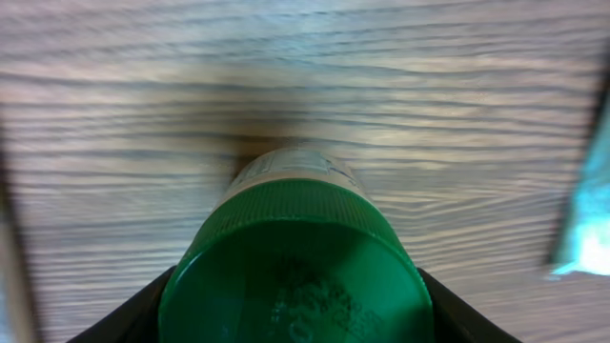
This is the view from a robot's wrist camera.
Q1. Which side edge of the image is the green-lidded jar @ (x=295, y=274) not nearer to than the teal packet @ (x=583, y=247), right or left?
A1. right

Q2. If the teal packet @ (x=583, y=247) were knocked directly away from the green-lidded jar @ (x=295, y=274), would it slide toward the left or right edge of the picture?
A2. right

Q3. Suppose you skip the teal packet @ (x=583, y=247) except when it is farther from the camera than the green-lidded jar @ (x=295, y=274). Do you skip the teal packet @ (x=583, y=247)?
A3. no

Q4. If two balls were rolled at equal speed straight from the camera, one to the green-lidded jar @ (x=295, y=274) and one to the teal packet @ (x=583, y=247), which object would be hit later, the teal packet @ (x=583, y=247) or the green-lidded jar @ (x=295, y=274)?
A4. the teal packet

